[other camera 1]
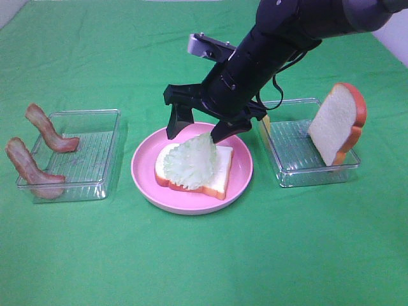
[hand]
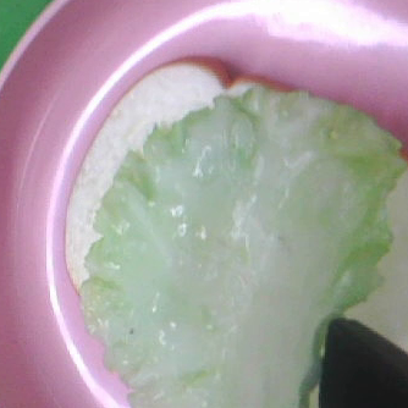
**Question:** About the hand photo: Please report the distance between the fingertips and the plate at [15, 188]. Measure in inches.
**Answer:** 5.0 in.

